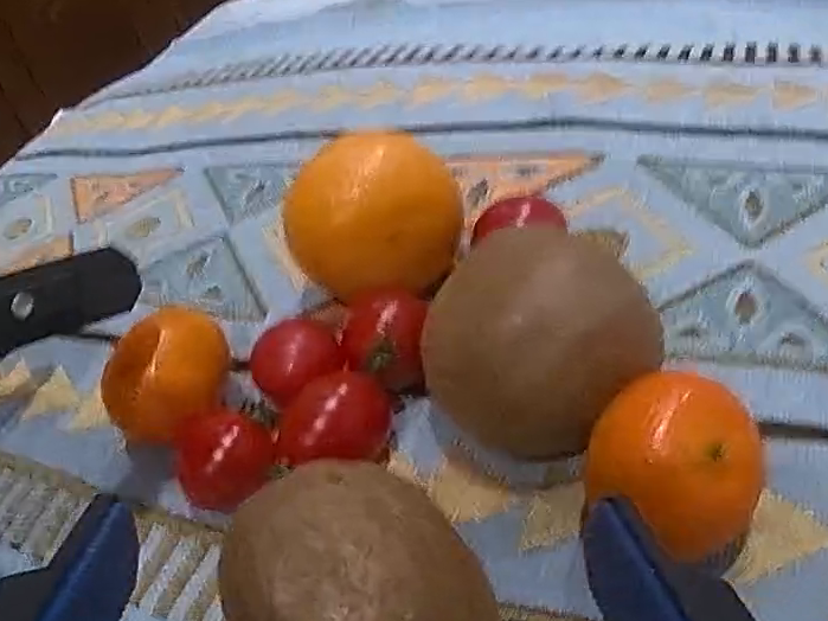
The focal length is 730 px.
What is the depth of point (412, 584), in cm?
12.5
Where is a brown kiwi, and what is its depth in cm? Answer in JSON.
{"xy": [353, 597], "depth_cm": 12.4}
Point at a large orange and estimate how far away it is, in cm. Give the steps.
Pixel: (372, 212)
Opposite edges: (283, 225), (462, 203)
Size in pixels = sqrt((462 - 283)^2 + (225 - 203)^2) = 180 px
Actual size: about 5.6 cm
Depth = focal length * actual size / size in pixels = 730 * 5.6 / 180 = 22.7 cm
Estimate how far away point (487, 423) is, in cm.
17.2
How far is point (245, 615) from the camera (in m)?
0.132
